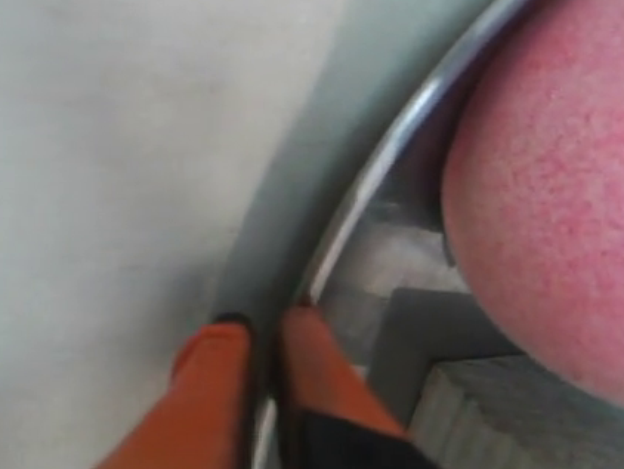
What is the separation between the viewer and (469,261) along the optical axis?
4.46 inches

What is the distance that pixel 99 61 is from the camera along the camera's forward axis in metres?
0.093

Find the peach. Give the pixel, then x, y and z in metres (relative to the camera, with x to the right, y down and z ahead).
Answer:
(604, 178), at (0.037, -0.007, 0.095)

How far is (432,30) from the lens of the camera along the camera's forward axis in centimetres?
11.4

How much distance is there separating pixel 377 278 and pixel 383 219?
12 millimetres

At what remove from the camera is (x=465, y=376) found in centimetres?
14.7

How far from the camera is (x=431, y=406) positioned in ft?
0.490

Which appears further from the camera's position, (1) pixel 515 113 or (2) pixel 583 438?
(2) pixel 583 438

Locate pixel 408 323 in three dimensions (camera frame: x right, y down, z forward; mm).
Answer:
(18, 16, 139)

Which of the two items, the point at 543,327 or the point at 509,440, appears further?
the point at 509,440

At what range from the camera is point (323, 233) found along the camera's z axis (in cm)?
12.0

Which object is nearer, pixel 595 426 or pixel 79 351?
pixel 79 351

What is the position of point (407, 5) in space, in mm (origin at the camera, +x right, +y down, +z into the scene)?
(15, -35, 111)

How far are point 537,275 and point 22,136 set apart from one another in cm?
7.2

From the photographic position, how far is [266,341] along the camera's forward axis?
0.345 ft

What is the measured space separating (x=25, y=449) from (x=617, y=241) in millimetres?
93

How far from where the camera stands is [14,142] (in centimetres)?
9.3
